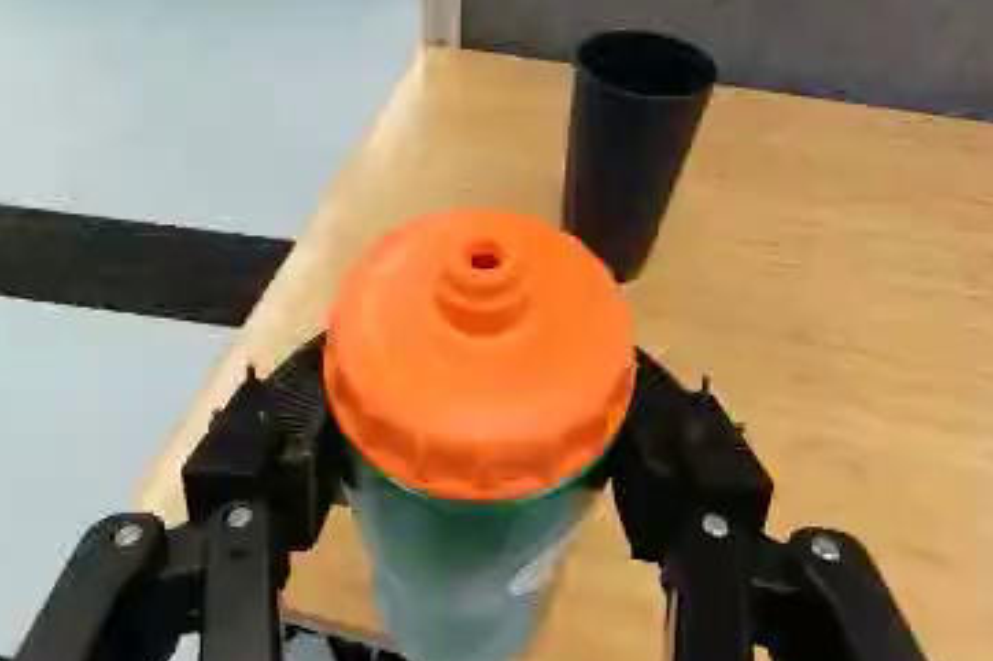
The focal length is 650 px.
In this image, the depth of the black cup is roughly thirty-eight centimetres.
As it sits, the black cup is seventeen centimetres tall.
